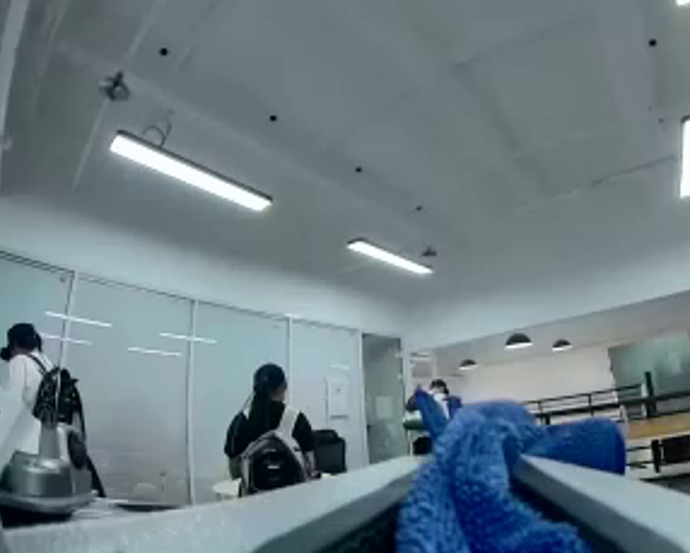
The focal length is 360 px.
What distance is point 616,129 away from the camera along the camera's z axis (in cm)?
273.4

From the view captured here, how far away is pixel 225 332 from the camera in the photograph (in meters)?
3.790

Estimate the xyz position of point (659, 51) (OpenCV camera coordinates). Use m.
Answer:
(2.247, -1.812, 1.807)

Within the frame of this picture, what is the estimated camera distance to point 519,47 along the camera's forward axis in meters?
2.204

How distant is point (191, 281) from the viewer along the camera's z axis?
3720 millimetres

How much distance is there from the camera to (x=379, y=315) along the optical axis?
531.1 cm

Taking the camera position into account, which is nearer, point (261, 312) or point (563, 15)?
point (563, 15)

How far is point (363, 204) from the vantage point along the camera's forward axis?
14.051ft

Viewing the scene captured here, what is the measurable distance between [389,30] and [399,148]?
4.320ft

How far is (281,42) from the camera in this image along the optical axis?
248.8 centimetres

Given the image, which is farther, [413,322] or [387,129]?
[413,322]

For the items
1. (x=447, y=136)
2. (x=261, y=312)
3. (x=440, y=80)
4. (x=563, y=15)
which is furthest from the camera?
(x=261, y=312)

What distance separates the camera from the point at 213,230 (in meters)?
4.009

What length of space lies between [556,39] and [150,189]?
382.5 centimetres

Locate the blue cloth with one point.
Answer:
(483, 544)

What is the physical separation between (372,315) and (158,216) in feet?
9.640

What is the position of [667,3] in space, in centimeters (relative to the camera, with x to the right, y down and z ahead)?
(198.7, -194.6, 145.5)

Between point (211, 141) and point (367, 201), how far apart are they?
1.733 meters
